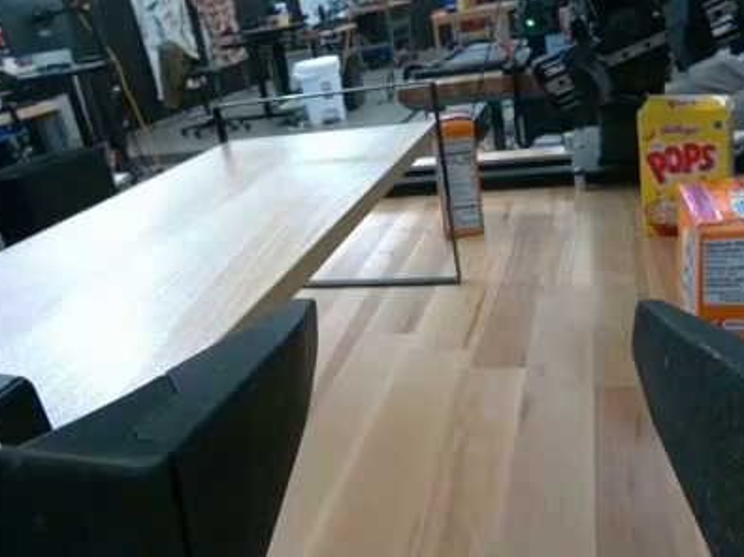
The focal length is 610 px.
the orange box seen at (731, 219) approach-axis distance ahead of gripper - 0.181 metres
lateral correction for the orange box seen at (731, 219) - Right
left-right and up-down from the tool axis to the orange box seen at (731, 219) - 0.136 metres to the right; 0.043 metres down
